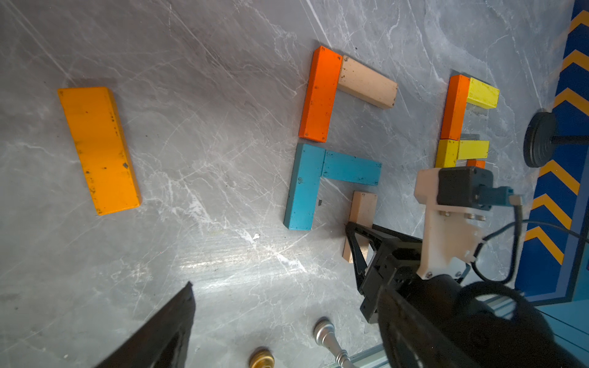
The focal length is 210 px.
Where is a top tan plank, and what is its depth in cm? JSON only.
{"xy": [366, 84], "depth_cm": 24.1}
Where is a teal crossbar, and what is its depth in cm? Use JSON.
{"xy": [350, 170], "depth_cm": 24.9}
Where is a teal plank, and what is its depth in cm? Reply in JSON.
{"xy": [302, 188], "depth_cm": 22.6}
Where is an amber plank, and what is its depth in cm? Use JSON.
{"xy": [99, 150], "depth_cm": 15.3}
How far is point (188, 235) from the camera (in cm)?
19.9
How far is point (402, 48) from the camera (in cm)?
27.5
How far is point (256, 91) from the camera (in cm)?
20.6
